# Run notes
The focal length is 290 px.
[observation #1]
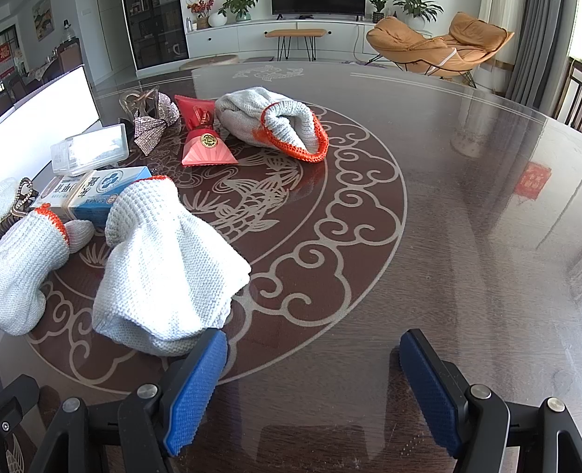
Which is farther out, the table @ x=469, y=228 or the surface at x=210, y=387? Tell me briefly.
That's the table @ x=469, y=228.
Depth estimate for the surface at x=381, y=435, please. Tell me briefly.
The surface at x=381, y=435 sits about 9.5 centimeters away.
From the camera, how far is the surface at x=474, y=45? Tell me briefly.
About 135.0 centimeters.
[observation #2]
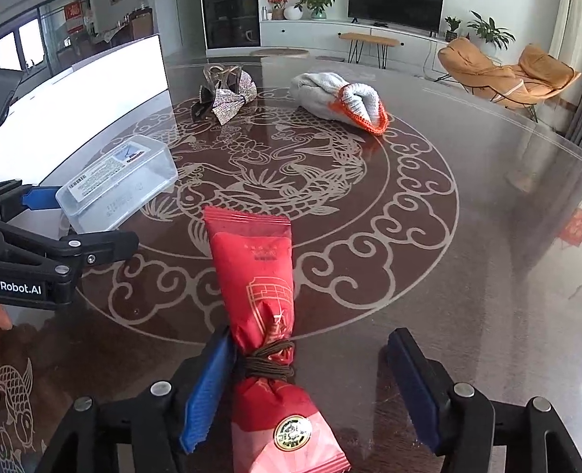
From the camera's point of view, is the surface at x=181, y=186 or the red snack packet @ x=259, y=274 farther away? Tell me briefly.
The surface at x=181, y=186 is deeper.
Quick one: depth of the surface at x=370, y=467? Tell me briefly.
8.0 centimeters.
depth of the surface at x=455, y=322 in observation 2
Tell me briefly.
Depth: 12.0 centimeters.
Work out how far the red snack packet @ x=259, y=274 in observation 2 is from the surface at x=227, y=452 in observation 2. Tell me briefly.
Somewhere around 7.4 centimeters.
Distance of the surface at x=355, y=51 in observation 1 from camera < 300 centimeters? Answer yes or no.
Yes.
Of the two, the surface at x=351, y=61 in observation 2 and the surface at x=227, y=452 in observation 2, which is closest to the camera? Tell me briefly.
The nearer one is the surface at x=227, y=452 in observation 2.
